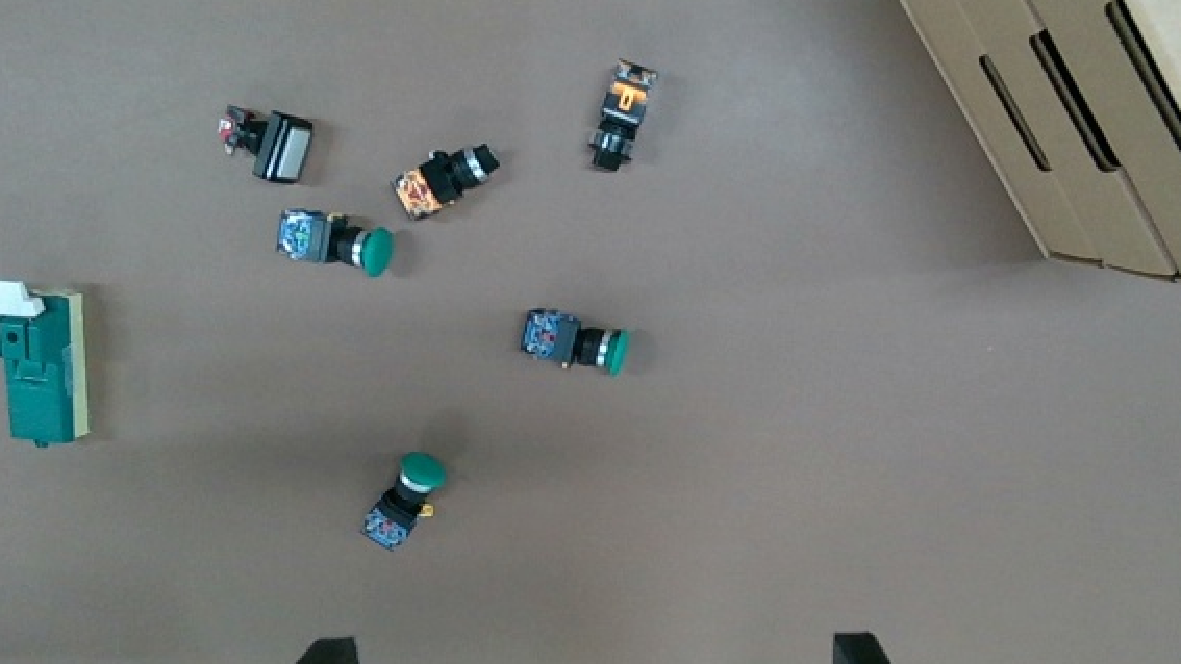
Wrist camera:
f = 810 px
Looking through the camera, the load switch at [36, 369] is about 0.62 m away.
